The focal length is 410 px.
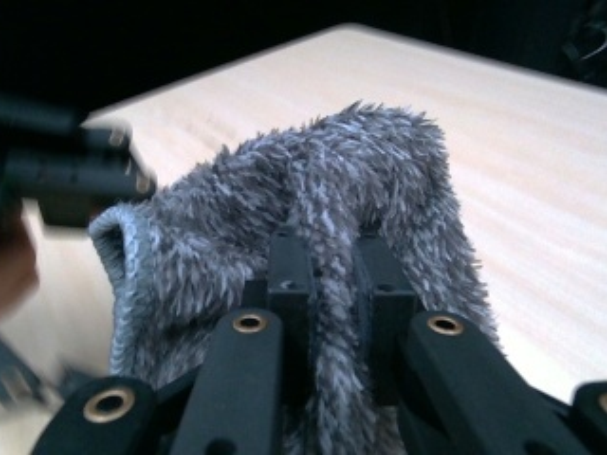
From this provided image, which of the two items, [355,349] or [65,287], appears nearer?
[355,349]

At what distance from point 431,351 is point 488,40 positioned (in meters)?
1.666

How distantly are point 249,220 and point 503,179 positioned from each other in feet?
0.955

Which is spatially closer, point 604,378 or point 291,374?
point 291,374

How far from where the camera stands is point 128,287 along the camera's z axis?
0.085 m

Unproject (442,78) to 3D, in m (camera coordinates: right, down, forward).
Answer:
(0.160, -0.172, 0.482)

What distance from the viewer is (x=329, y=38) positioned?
621 mm

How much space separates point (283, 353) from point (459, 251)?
0.217 feet

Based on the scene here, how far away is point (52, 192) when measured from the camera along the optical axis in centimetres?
13.7

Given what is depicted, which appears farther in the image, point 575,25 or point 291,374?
point 575,25

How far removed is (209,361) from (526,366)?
208 mm

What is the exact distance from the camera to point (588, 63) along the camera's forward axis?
5.060 feet

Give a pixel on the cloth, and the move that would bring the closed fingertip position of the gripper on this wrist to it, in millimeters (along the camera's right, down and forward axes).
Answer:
[260, 207], offset (-13, -11, -11)

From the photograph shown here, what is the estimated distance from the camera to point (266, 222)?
102 millimetres

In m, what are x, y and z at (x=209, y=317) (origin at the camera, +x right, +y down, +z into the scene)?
(-0.021, 0.020, 0.089)

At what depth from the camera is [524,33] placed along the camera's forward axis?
142.8 cm

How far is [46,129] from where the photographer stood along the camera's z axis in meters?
0.141

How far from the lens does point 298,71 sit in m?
0.534
